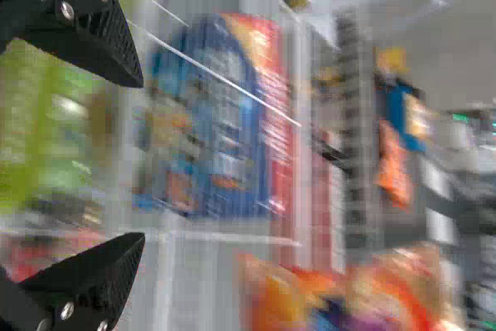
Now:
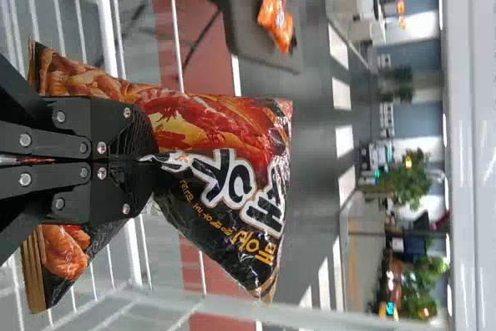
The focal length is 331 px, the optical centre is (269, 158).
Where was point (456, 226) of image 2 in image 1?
out of view
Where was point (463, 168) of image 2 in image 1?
out of view
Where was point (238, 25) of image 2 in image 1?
[362, 191]
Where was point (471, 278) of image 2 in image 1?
out of view
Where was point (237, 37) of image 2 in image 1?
[361, 203]
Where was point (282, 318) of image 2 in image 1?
out of view
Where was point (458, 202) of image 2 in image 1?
out of view
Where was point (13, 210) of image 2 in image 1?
on the gripper
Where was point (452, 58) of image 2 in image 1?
out of view
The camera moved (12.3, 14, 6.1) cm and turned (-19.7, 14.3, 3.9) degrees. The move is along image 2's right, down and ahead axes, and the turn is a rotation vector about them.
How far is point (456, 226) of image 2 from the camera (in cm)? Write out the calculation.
In image 1: out of view, so can't triangulate
Estimated depth ~ 24.6 cm
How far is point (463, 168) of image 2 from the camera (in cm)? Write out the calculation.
In image 1: out of view, so can't triangulate
Estimated depth ~ 24.0 cm
